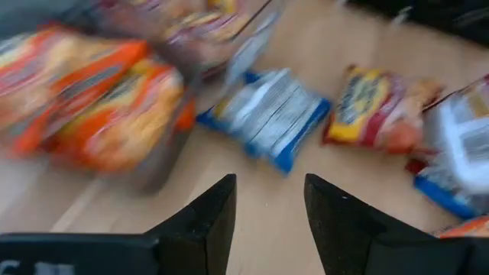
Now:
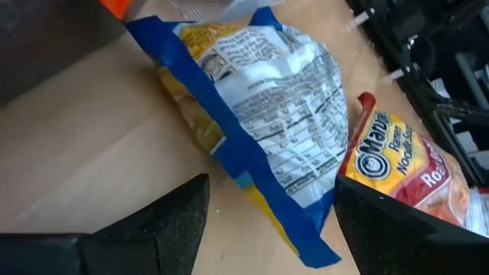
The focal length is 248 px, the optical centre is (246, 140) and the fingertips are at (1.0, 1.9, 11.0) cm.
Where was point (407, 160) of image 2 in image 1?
[369, 103]
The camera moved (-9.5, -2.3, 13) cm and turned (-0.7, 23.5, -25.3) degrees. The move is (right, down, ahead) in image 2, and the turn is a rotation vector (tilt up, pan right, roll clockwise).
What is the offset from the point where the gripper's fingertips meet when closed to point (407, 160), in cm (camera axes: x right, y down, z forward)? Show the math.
Match in image 1: (369, 103)
Lens distortion: small
Without the rotation = (369, 103) rotated by (0.7, -23.5, 25.3) degrees = (265, 133)
Parallax in x = 265 - 407 = -142 px
Pixels from centre = 265 - 246 = 19 px
Depth = (focal length * move right - pixels from centre * move ahead) / parallax = (248 * (-9.5) - 19 * 13) / (-142) = (-2356 - 247) / (-142) = -2603 / (-142) = 18.3 cm
Right of the camera ≈ 12.0 cm
Down from the camera ≈ 1.6 cm
From the fingertips = (right, down, depth) - fingertips = (12.0, 1.6, 18.3) - (1.0, 1.9, 11.0) = (11.0, -0.3, 7.3) cm
Between the fingers? no
